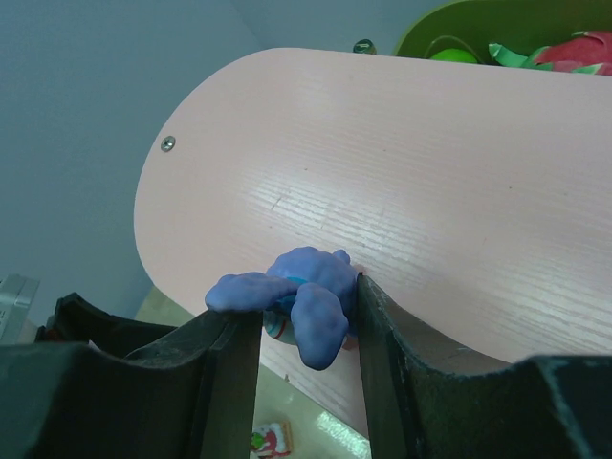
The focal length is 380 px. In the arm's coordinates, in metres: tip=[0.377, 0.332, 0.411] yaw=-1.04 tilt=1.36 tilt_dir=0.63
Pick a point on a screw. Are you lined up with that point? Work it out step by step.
Screw: pixel (167, 143)
Spot straight below the gripper: (310, 280)
Gap right in the picture ≈ -0.125 m
Gap up in the picture ≈ 0.129 m
Picture right, in the arm's axes = (cos(yaw), sin(yaw)) = (cos(-1.04), sin(-1.04)) = (0.506, -0.862)
Picture up, in the arm's axes = (-sin(yaw), cos(yaw)) = (0.862, 0.506)
Move = gap right · picture right + gap up · picture up = -0.125 · (0.506, -0.862) + 0.129 · (0.862, 0.506) = (0.048, 0.173) m
Target = tip + move = (0.377, 0.332) + (0.048, 0.173) = (0.425, 0.505) m
Distance to move = √(0.048² + 0.173²) = 0.180 m
Lined up (within 0.02 m)? 0.180 ≥ 0.02, so no
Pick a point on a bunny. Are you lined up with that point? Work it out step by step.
Bunny: pixel (306, 287)
Spot straight below the gripper: (310, 280)
Gap right in the picture ≈ 0.008 m
Gap up in the picture ≈ -0.010 m
Picture right, in the arm's axes = (cos(yaw), sin(yaw)) = (cos(-1.04), sin(-1.04)) = (0.506, -0.862)
Picture up, in the arm's axes = (-sin(yaw), cos(yaw)) = (0.862, 0.506)
Move = gap right · picture right + gap up · picture up = 0.008 · (0.506, -0.862) + (-0.010) · (0.862, 0.506) = (-0.005, -0.012) m
Target = tip + move = (0.377, 0.332) + (-0.005, -0.012) = (0.372, 0.320) m
Distance to move = √((-0.005)² + (-0.012)²) = 0.013 m
Lined up (within 0.02 m)? 0.013 < 0.02, so yes
